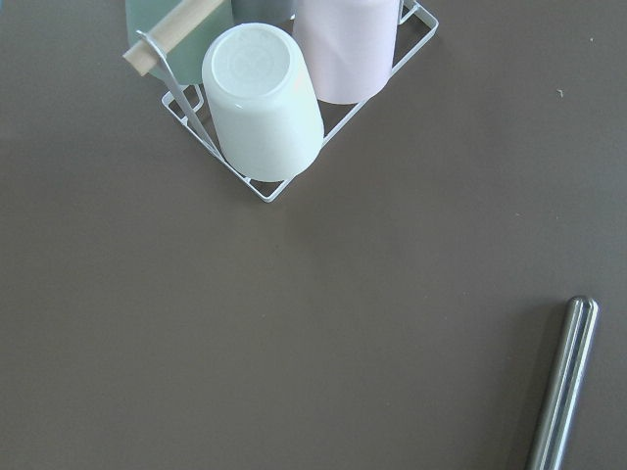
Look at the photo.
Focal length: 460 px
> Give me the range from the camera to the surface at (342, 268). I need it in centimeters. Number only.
40.0
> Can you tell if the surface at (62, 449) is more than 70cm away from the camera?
No
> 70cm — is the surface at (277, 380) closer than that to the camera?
Yes
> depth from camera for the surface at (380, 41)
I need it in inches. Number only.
11.4
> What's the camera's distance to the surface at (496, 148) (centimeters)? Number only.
41.5
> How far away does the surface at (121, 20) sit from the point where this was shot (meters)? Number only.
0.432
